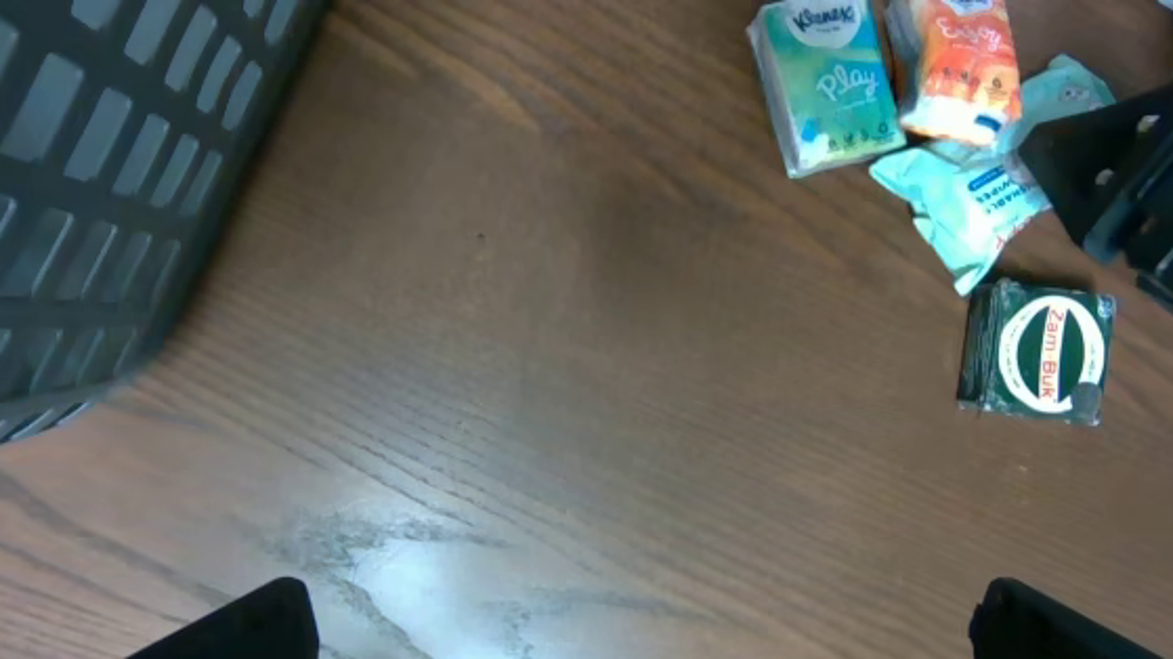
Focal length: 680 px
### With left and right reversed by mistake, which of the dark green packet at 1037,332 or the green Kleenex pack at 813,34 would be picked as 'the one on the right'?
the green Kleenex pack

### Counting items across the picture from one side, which side, right or left, should you count from for the green Kleenex pack at 813,34 to be counted before the dark green packet at 1037,332?
left

